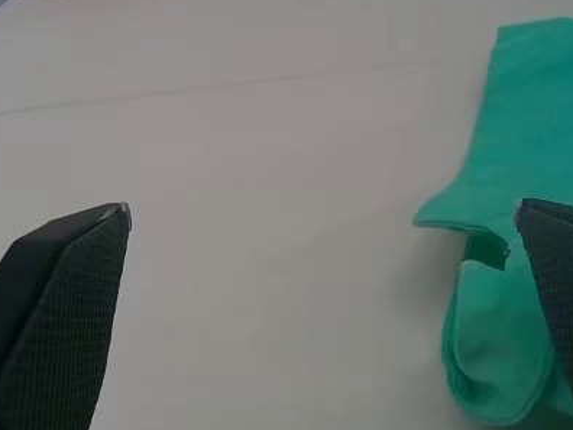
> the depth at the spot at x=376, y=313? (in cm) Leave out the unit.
19.0
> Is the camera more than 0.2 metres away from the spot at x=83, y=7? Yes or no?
Yes
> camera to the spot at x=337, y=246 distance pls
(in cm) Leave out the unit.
21.8
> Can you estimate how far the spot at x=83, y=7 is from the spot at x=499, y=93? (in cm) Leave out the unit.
40.8
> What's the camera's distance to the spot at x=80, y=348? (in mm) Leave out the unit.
80
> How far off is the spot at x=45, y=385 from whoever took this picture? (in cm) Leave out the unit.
6.9
